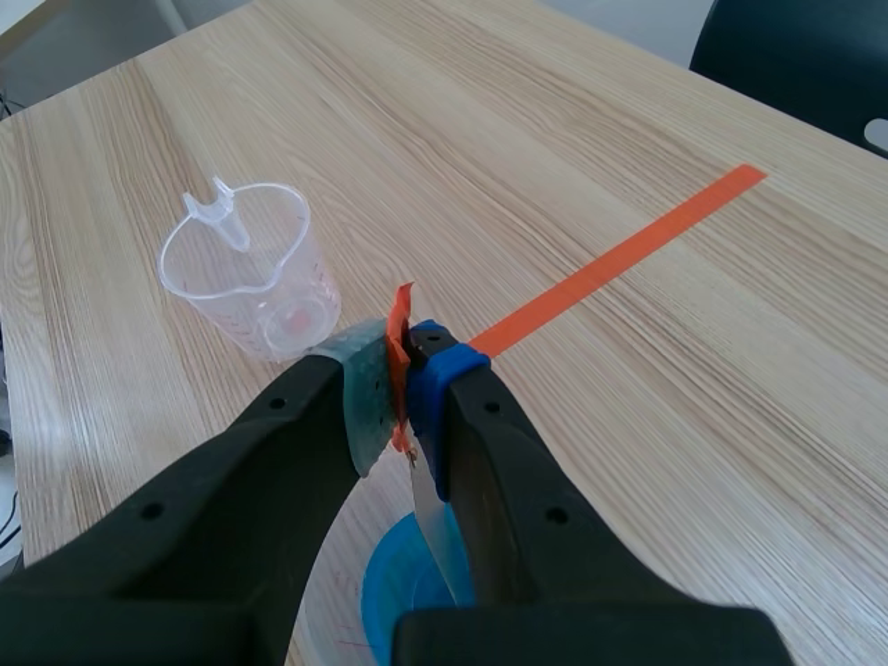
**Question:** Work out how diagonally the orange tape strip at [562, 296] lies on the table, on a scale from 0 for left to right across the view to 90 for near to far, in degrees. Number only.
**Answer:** 31

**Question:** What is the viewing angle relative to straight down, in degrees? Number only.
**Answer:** 36

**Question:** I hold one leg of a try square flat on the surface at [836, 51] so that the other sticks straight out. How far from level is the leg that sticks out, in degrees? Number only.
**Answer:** 25

